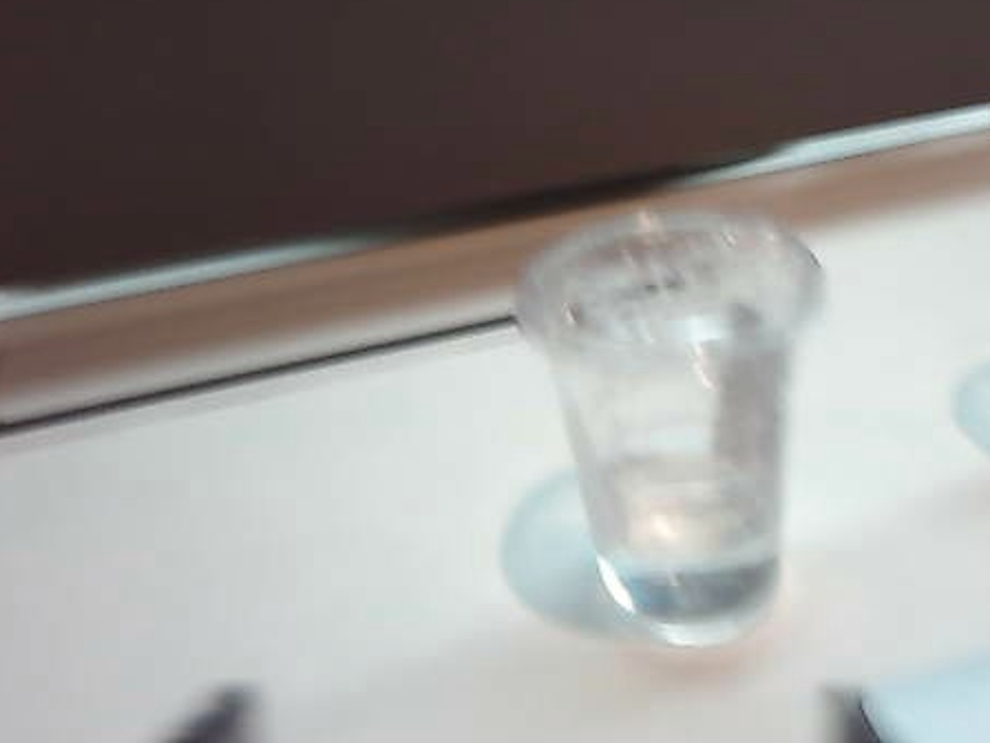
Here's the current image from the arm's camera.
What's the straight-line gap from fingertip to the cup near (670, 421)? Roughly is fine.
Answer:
approx 8 inches
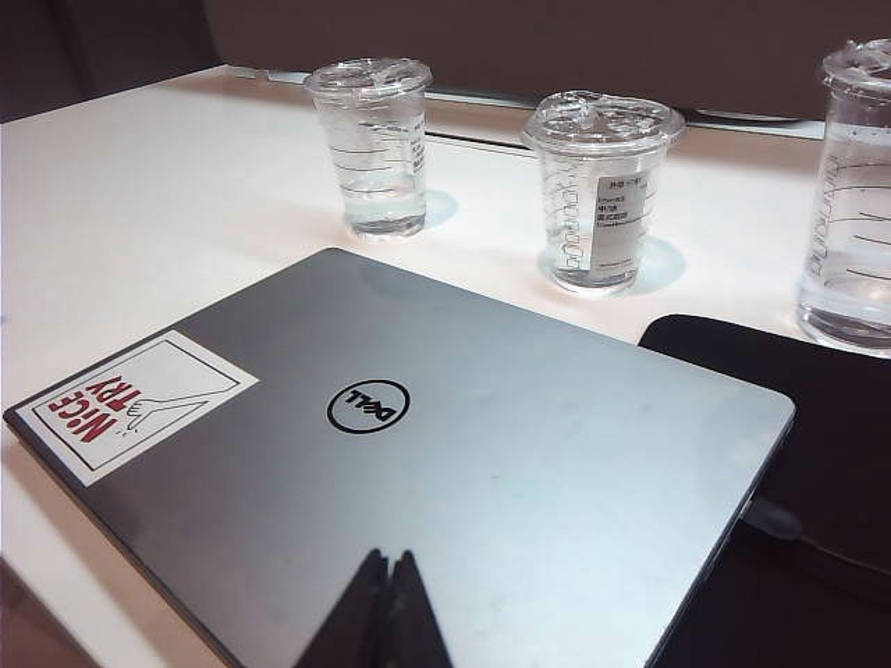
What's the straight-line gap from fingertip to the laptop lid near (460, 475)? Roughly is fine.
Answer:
approx 7 inches
